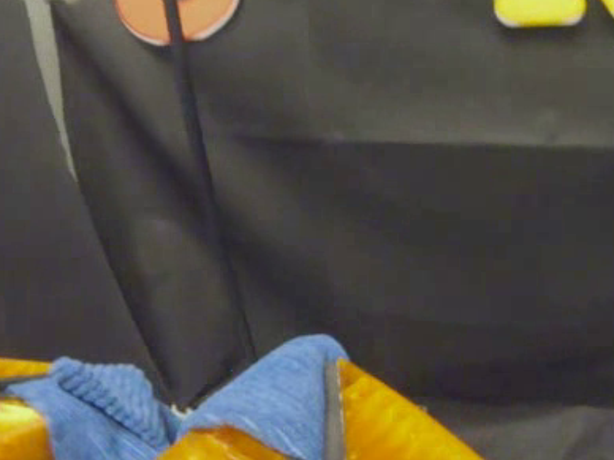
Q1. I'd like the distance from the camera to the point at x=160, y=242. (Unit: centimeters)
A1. 93.5 centimeters.

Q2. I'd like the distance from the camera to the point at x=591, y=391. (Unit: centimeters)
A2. 78.6 centimeters.

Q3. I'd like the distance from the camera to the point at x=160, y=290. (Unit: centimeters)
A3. 100.5 centimeters.

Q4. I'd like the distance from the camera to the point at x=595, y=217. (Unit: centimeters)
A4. 61.4 centimeters.

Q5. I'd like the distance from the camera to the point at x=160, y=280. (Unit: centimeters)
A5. 99.2 centimeters.

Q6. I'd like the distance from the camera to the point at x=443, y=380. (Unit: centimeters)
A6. 89.1 centimeters.

